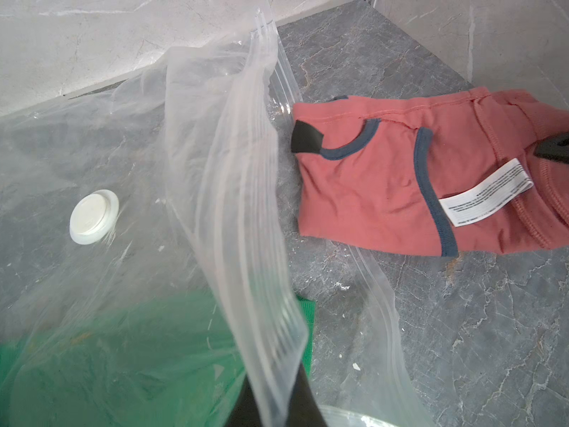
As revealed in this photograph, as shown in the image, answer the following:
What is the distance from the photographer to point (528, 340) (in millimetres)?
229

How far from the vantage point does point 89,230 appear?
238 millimetres

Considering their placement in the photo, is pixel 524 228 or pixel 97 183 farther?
pixel 97 183

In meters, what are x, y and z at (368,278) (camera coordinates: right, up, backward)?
(0.083, -0.060, -0.242)

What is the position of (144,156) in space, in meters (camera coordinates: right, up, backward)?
(-0.174, 0.067, -0.287)

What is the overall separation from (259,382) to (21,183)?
0.365 meters

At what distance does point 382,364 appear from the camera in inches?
8.43

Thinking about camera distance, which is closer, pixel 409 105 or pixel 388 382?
pixel 388 382

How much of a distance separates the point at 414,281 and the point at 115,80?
46.5 centimetres

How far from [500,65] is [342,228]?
41.3 centimetres

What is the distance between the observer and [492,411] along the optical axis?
8.10 inches

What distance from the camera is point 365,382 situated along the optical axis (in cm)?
20.8

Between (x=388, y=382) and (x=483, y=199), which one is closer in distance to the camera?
(x=388, y=382)

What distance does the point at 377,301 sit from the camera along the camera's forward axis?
0.769 ft

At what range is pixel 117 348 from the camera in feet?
0.667

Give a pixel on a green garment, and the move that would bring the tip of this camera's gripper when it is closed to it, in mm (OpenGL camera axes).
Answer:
(83, 369), offset (-165, -74, -100)

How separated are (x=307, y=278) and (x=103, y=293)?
0.195m

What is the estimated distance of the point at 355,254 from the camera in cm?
25.1
